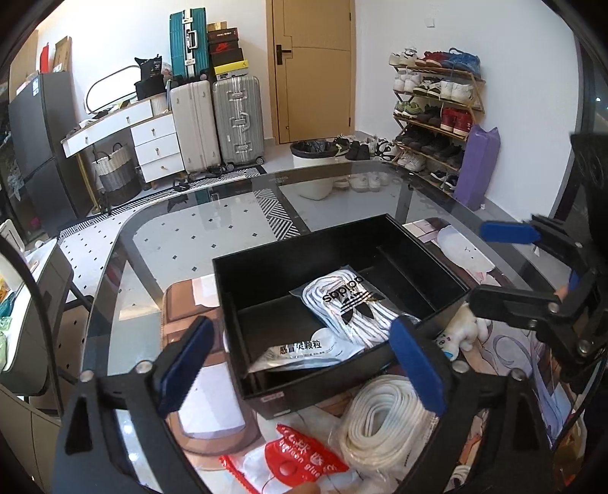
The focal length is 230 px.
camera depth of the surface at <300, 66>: 171.7 cm
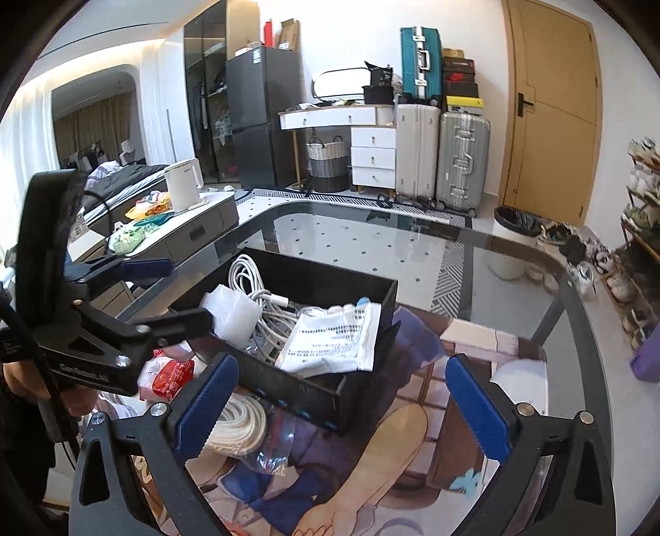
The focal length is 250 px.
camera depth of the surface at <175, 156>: 246.6 cm
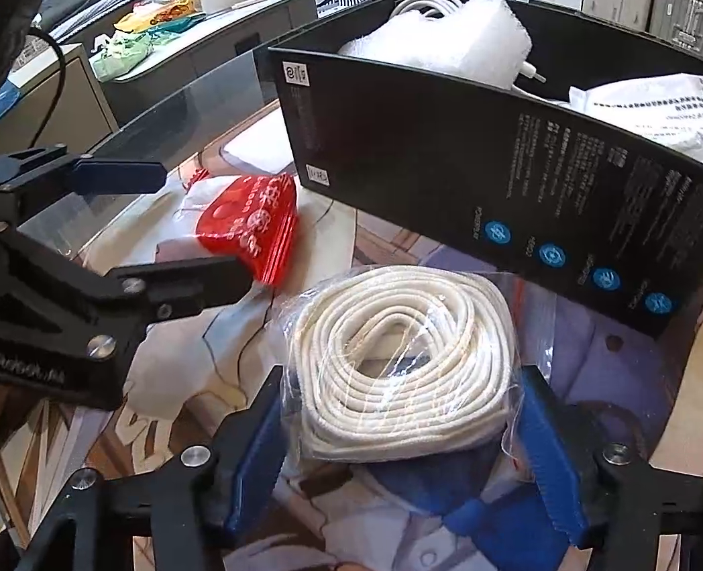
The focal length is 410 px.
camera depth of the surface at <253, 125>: 24.9 cm
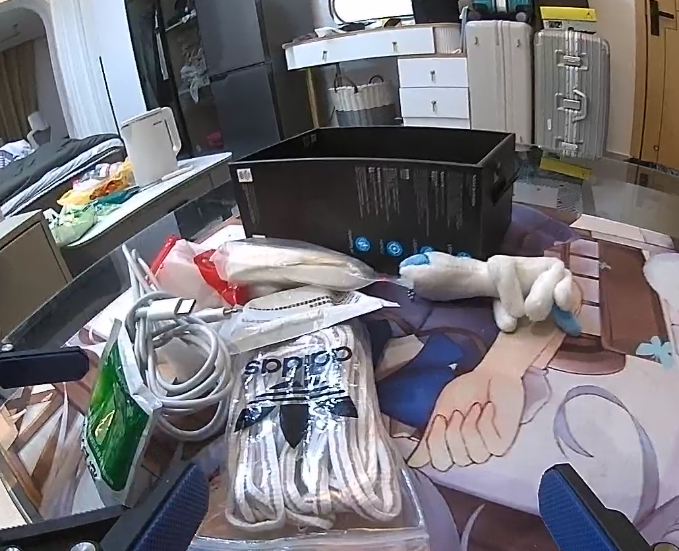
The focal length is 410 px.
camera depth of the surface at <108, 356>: 16.3 cm
